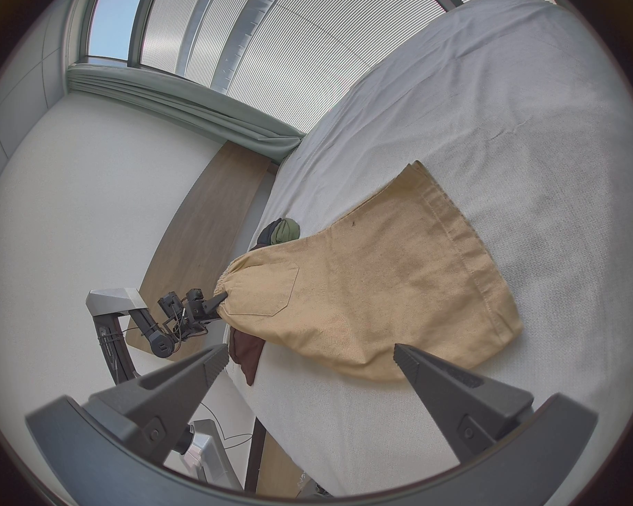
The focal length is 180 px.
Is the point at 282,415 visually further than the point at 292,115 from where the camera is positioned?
No

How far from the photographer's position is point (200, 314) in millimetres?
322

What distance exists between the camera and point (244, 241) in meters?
1.037

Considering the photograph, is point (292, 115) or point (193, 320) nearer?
point (193, 320)

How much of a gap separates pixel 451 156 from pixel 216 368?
320mm

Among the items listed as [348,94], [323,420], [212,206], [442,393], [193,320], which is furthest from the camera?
[212,206]

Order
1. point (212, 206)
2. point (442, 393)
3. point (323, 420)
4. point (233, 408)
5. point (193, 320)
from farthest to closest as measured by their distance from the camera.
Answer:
point (212, 206) → point (233, 408) → point (193, 320) → point (323, 420) → point (442, 393)

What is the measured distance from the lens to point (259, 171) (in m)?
1.240

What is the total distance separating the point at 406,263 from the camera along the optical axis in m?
0.205

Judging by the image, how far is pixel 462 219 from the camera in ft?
0.523

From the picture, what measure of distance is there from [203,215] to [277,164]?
2.407 feet

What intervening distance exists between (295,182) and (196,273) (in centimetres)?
68.8

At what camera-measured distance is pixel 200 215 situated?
919 mm

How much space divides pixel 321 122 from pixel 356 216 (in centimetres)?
95.8

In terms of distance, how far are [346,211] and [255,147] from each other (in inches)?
45.44

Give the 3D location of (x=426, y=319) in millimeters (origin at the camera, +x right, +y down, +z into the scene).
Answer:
(113, 67, 158)

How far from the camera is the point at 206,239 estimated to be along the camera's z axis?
906 mm

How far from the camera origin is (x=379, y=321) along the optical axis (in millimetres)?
203

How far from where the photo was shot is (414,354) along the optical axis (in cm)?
7.4

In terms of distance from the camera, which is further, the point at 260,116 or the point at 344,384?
the point at 260,116

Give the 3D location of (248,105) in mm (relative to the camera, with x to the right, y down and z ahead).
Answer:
(-442, -979, 927)

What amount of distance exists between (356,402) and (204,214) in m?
1.125

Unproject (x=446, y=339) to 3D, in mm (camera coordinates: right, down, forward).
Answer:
(122, 79, 134)
